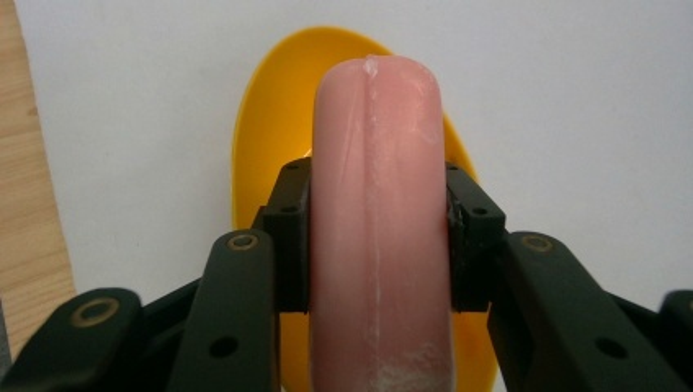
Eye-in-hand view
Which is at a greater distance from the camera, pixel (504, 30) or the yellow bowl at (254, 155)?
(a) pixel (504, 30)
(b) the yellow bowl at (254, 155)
a
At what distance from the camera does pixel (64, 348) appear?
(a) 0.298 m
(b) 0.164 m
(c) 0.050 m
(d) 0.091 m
c
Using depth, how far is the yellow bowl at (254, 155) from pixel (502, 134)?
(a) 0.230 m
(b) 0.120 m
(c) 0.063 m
b
